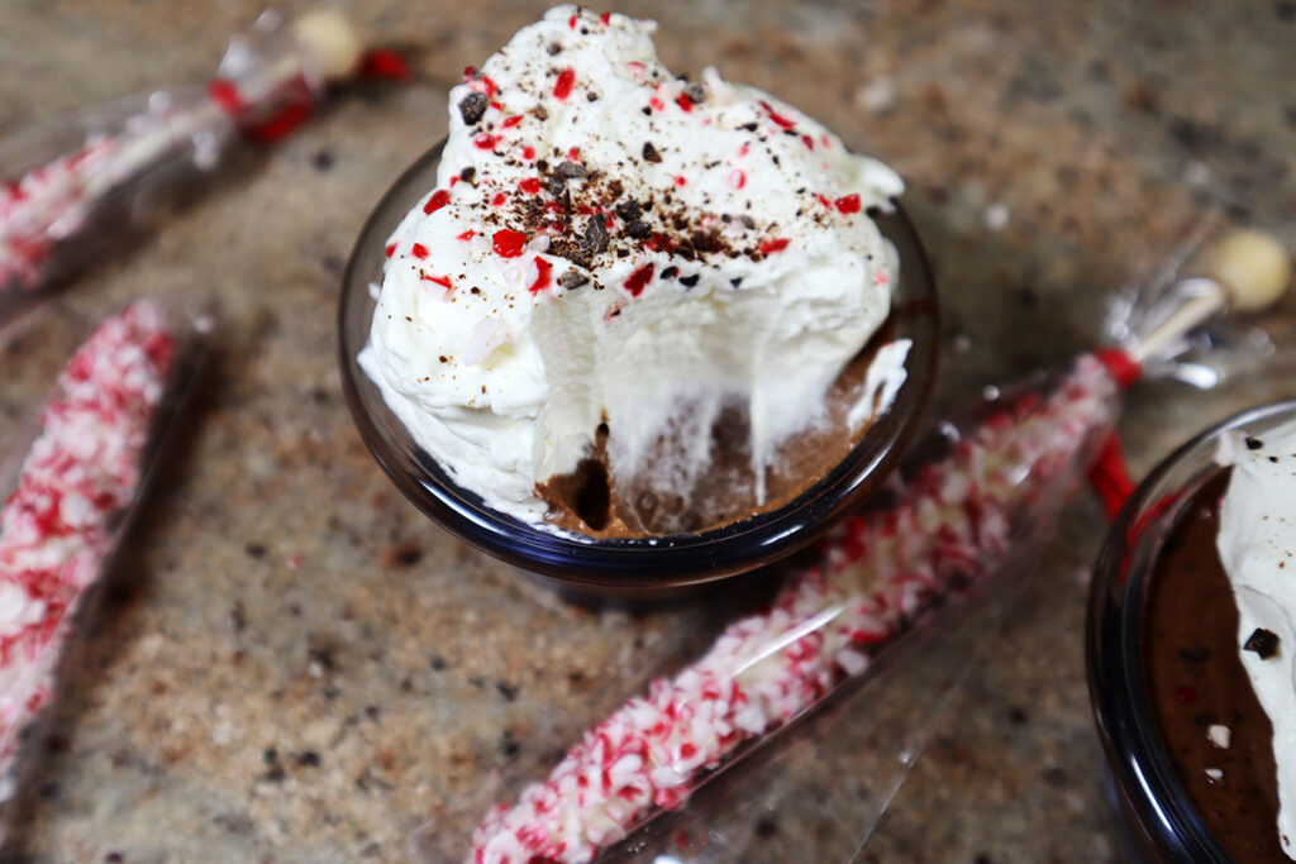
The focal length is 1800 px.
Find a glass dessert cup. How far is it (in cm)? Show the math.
Location: (629, 553)
Edges: (355, 419), (894, 466)
Size in pixels = √((894 − 355)² + (466 − 419)²) = 541 px
Real size ≈ 7.8 cm
Distance from the camera = focal length × real size / size in pixels = 1800 × 7.8 / 541 = 26.0 cm
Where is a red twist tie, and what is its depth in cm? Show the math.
Location: (260, 125)
Edges: (208, 95), (300, 124)
Size in pixels = √((300 − 208)² + (124 − 95)²) = 96 px
Real size ≈ 1.8 cm
Distance from the camera = focal length × real size / size in pixels = 1800 × 1.8 / 96 = 33.8 cm
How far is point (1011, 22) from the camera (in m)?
0.355
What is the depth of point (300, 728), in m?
0.284
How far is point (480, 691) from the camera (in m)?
0.289
